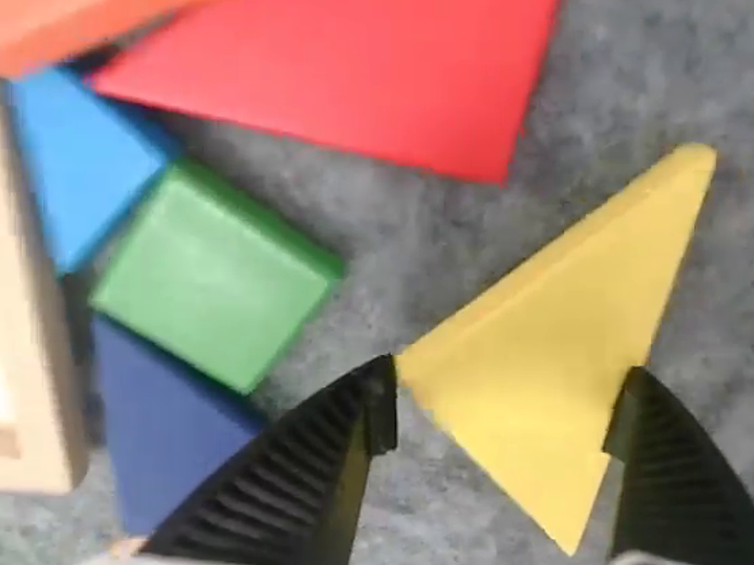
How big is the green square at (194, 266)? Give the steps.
True span ≈ 3.4 cm
Opposite edges: (132, 226), (297, 334)
Span in the image = √((297 - 132)² + (334 - 226)²) = 197 px
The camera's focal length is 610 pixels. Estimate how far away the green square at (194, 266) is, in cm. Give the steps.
Distance from the camera = focal length · true span / span in the image = 610 · 3.4 / 197 = 10.5 cm
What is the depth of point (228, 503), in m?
0.085
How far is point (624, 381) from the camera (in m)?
0.116
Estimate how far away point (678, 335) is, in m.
0.122
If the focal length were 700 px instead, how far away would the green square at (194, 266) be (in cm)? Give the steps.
Distance from the camera = focal length · true span / span in the image = 700 · 3.4 / 197 = 12.1 cm
